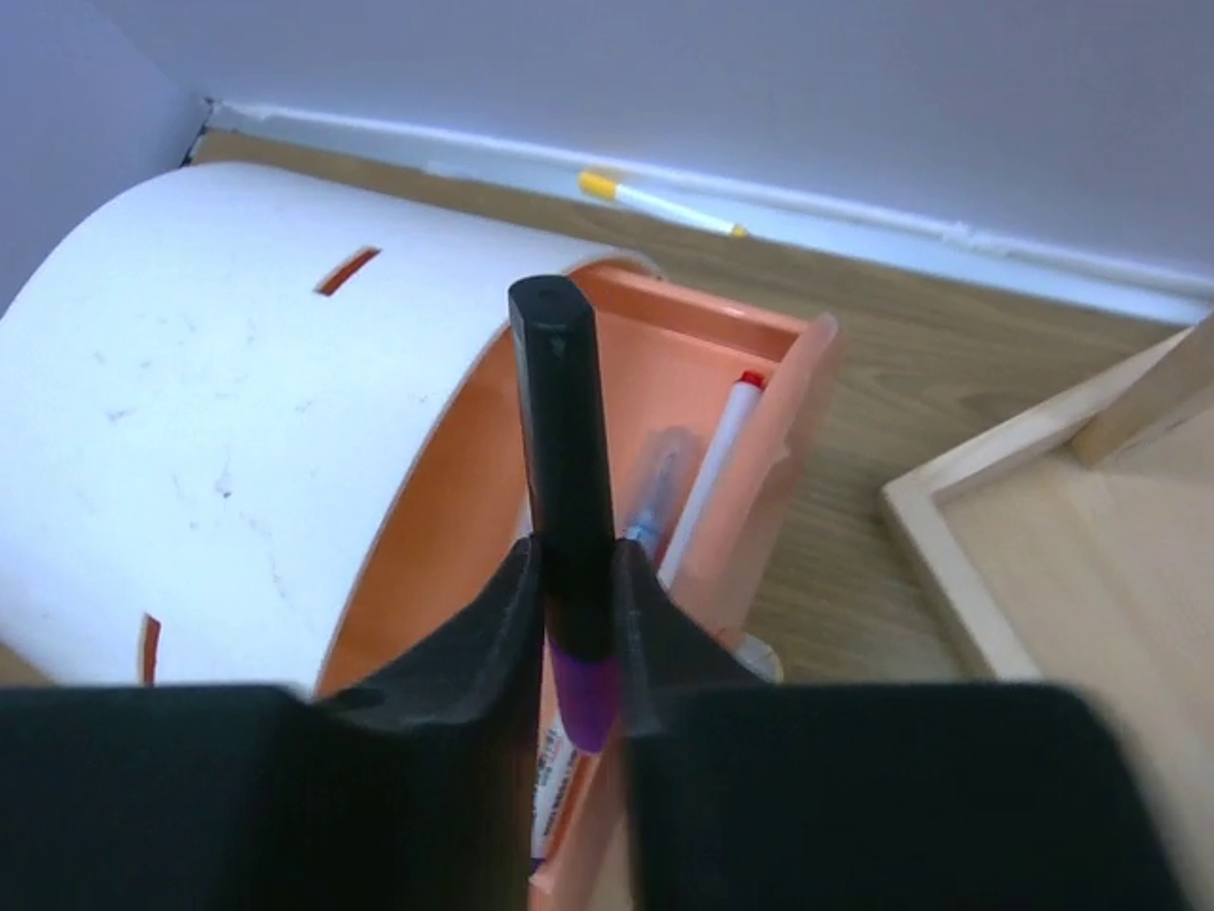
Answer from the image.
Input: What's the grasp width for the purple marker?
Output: A gripper closing on the purple marker needs an opening of about 1.5 centimetres.
